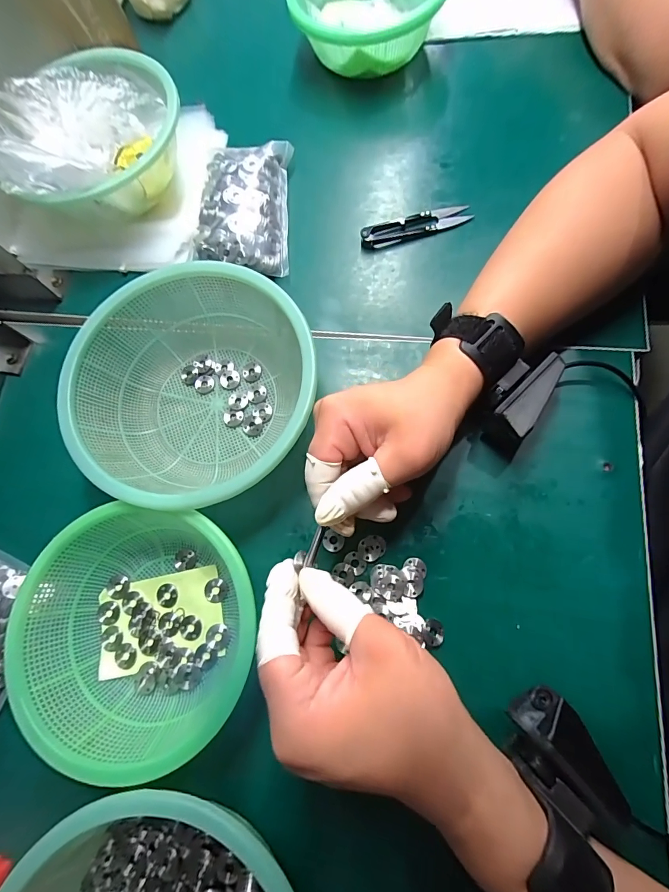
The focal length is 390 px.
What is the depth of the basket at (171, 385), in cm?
29.8
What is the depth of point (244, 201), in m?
0.355
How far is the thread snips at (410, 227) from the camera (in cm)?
36.3
